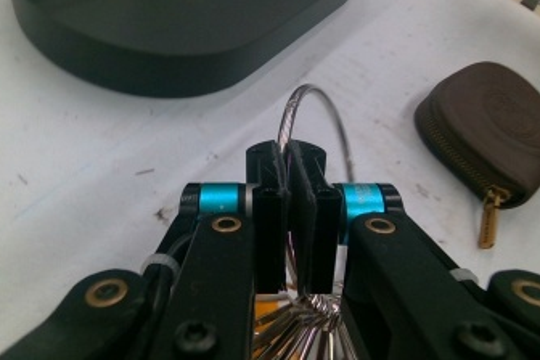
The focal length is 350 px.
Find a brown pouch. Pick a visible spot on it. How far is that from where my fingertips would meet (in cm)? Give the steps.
Where the fingertips would meet: pixel (282, 190), depth ≈ 11.4 cm
Brown pouch: pixel (494, 130), depth ≈ 20.7 cm
Ahead = object depth − fingertip depth = 20.7 − 11.4 = 9.3 cm
Right of the fingertips ≈ 13.5 cm
Down from the fingertips ≈ -2.9 cm
Total distance = √(ahead² + right² + down²) = √(9.3² + 13.5² + (-2.9)²) = 16.6 cm
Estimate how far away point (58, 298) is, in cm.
12.3
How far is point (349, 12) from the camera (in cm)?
29.3
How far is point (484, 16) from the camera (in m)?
0.368
